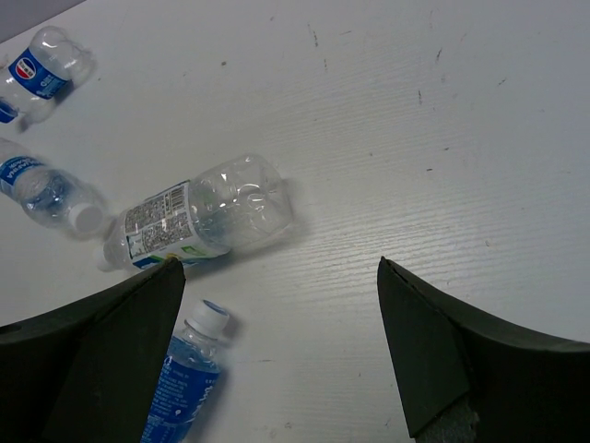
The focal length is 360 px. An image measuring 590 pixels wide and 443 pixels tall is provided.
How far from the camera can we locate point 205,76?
421 millimetres

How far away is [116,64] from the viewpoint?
49.1 cm

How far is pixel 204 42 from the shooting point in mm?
436

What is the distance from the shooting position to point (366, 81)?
13.28 inches

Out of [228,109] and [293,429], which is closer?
[293,429]

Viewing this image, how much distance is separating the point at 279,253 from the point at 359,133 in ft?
0.428

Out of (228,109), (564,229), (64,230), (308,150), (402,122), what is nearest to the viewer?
(564,229)

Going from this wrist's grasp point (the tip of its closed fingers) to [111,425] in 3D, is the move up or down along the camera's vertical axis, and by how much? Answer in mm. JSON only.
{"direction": "down", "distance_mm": 34}

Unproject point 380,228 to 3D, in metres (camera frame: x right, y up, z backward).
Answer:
(0.070, -0.001, -0.298)

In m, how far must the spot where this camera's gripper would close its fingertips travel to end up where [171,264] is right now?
0.042

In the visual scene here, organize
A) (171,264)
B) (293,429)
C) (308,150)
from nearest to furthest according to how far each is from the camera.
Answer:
1. (171,264)
2. (293,429)
3. (308,150)

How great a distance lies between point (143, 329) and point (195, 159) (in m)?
0.309

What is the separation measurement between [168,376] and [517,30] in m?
0.395

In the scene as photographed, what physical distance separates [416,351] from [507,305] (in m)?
0.186

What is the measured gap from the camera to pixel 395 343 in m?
0.125

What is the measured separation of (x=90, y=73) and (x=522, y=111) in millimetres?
538

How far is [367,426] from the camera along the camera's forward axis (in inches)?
10.37

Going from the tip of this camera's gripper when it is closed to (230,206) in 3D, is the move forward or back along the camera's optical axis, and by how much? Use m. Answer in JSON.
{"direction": "forward", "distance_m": 0.141}

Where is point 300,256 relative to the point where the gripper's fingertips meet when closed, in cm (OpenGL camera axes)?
(1.1, -0.9, -16.8)

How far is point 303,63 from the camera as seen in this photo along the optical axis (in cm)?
37.1

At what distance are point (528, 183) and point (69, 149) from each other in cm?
53.0

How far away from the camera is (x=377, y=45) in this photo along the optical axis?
0.343 m

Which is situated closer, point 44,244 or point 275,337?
point 275,337

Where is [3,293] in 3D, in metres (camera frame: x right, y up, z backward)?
(-0.376, -0.085, -0.459)

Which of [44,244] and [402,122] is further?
[44,244]

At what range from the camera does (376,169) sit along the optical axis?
0.312 m

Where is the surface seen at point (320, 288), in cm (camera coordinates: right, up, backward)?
(2.1, -5.1, -30.4)
